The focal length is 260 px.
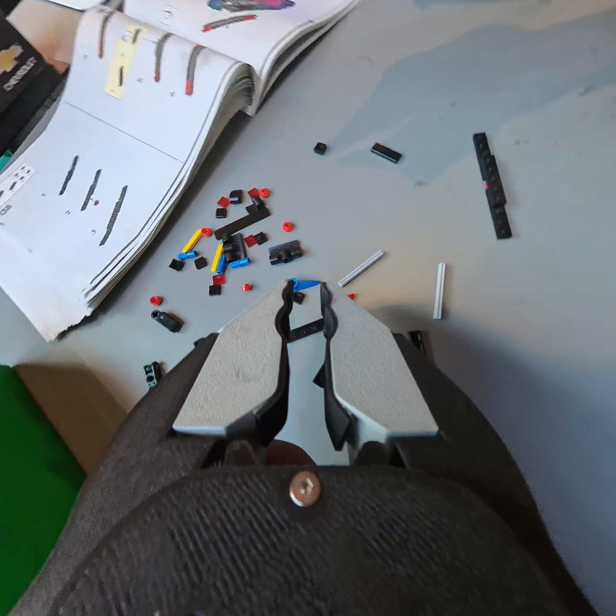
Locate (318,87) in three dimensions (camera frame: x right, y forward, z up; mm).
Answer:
(10, 235, 200)

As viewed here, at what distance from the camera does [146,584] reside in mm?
39

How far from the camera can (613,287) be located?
0.161m

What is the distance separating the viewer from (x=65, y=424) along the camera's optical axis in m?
0.192

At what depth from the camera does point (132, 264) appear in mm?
212

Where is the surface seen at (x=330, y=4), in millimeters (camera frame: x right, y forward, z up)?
(22, 252, 296)

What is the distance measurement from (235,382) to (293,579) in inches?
1.80

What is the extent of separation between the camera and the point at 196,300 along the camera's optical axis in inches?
7.95

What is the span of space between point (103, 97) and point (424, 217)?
0.949ft

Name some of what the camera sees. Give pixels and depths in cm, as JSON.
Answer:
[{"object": "long black plate", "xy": [492, 186], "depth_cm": 18.2}, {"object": "blue wedge", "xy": [305, 284], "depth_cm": 18.8}, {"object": "short black beam", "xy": [305, 330], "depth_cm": 18.1}]

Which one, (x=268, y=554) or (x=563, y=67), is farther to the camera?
(x=563, y=67)

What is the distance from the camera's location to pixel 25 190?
0.248m

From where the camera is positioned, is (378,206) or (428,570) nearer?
(428,570)

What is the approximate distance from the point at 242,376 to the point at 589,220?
24.2 cm

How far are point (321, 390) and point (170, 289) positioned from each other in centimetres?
14.3

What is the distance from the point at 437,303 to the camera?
0.171 m

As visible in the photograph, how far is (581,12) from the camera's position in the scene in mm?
213

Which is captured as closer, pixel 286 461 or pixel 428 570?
pixel 428 570
